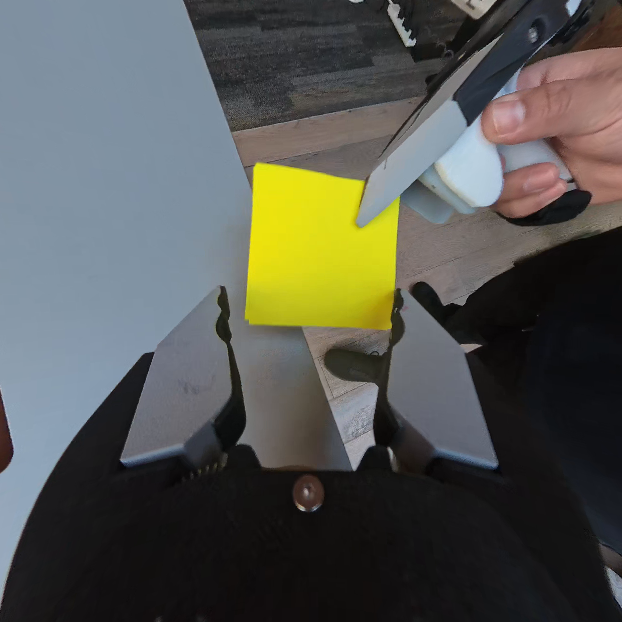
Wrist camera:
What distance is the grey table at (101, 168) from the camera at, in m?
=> Seen from the camera, the grey table at (101, 168) lies at a depth of 0.162m.
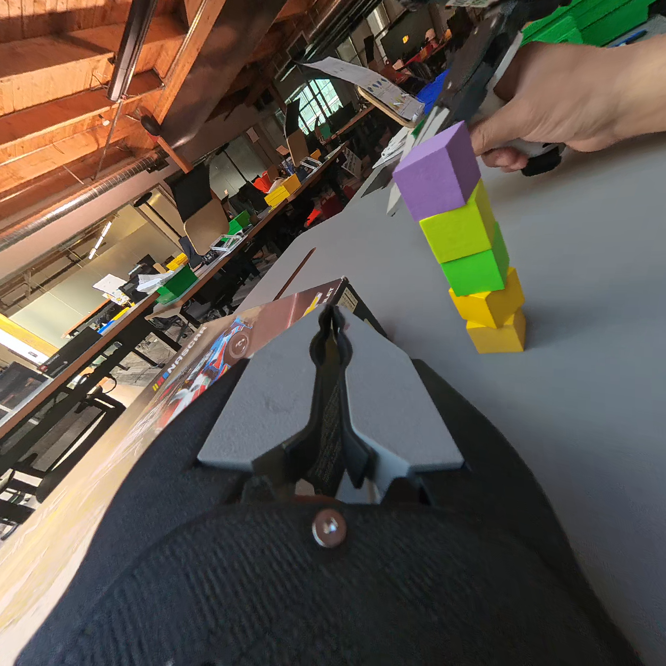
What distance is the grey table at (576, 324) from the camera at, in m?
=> Seen from the camera, the grey table at (576, 324) lies at a depth of 0.161m.
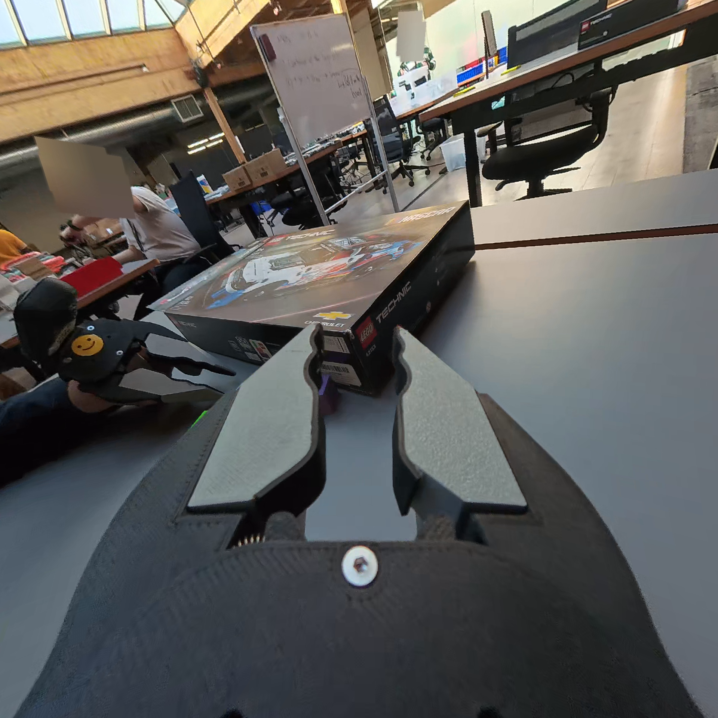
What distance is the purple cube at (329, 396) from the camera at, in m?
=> Seen from the camera, the purple cube at (329, 396) lies at a depth of 0.271m.
